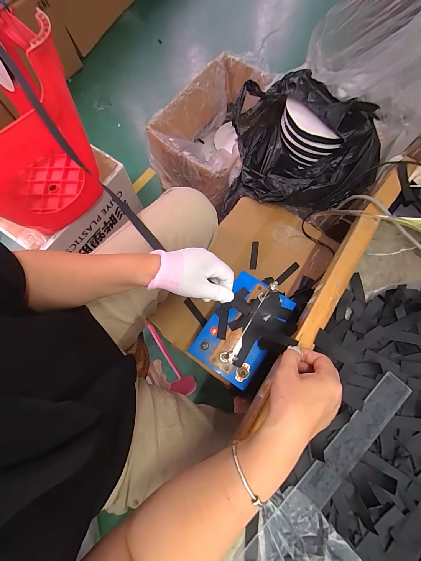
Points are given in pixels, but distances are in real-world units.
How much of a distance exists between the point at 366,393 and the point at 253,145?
0.616 metres

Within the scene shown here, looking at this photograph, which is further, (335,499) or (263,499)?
(335,499)

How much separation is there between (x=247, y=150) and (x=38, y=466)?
727 millimetres

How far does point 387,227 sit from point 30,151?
3.212ft

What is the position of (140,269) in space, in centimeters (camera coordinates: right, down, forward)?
(-9.3, -1.4, 33.4)

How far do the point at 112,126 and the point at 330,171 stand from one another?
118.5 cm

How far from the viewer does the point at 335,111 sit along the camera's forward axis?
1.834 feet

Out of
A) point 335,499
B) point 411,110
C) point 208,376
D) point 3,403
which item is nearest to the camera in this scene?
point 3,403

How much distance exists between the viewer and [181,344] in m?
0.541

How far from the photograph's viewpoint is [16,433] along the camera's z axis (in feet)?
0.606

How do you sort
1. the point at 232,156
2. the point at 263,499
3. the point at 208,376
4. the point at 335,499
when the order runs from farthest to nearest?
the point at 208,376 → the point at 232,156 → the point at 335,499 → the point at 263,499

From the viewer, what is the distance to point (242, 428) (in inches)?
12.84

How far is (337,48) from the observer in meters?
0.490

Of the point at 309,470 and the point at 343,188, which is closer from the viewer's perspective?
the point at 309,470

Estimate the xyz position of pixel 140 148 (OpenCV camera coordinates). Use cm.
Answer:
(-36.3, -68.2, 129.8)

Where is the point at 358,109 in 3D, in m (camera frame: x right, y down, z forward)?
(0.332, -0.384, 0.565)

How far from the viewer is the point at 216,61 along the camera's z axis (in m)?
0.976

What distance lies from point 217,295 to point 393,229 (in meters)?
0.319

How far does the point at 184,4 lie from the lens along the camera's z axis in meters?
1.512

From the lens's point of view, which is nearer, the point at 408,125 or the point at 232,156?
the point at 408,125

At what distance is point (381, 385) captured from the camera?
34.3cm

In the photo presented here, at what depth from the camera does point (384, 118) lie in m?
0.570

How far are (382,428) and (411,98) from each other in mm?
576
